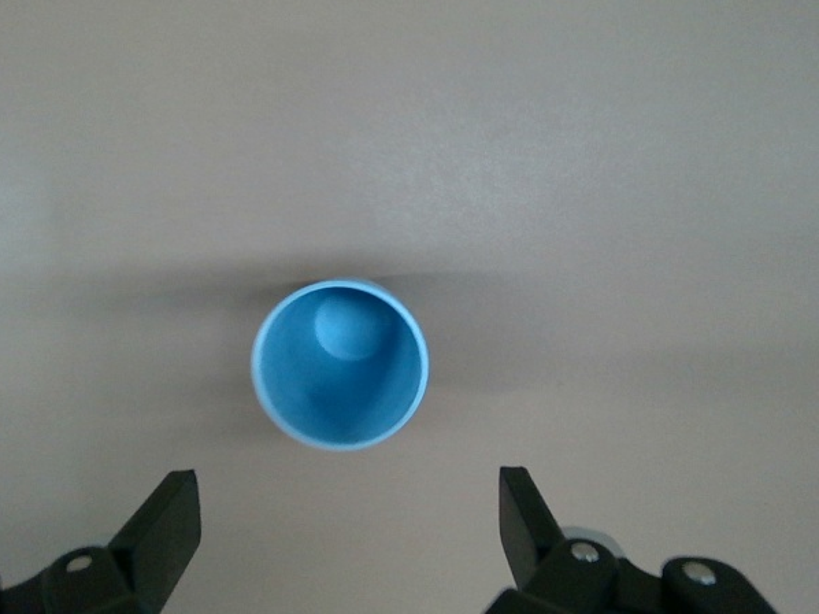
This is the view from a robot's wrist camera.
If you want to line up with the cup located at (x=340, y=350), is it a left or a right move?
left
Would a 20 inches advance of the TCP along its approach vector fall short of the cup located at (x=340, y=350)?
No
